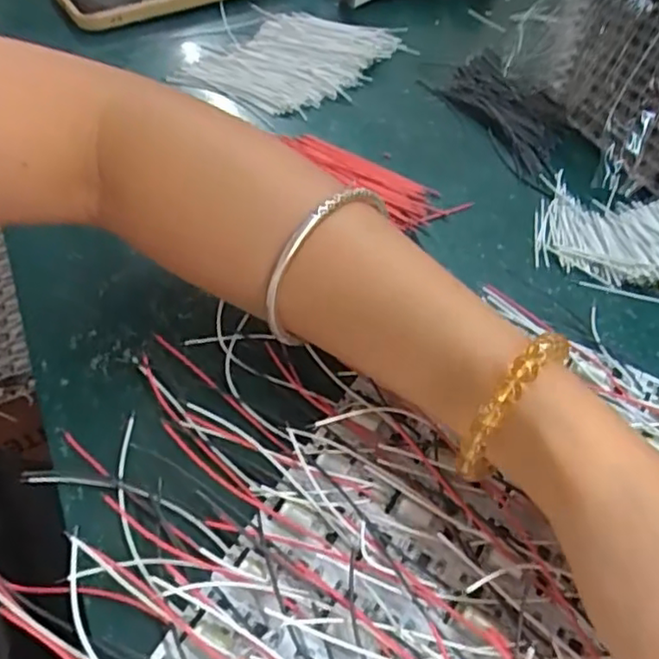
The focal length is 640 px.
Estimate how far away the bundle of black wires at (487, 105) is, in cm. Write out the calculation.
Edge pixels: (424, 81), (537, 190)
Physical size: about 9.8 cm
Size in the image = sqrt((537 - 424)^2 + (190 - 81)^2) = 157 px
Depth = focal length * physical size / size in the image = 640 * 9.8 / 157 = 39.9 cm
